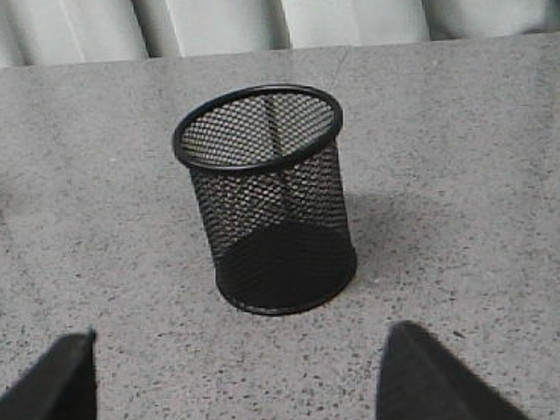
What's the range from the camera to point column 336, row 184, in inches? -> Approximately 15.3 in.
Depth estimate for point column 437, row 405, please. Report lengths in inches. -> 3.5 in, roughly.
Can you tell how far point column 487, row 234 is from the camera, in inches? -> Depth: 16.7 in.
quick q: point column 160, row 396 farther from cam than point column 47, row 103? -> No
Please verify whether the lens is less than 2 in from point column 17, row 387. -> No
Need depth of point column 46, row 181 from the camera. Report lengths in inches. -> Approximately 22.7 in.
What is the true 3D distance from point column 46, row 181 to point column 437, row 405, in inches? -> Just about 20.8 in.
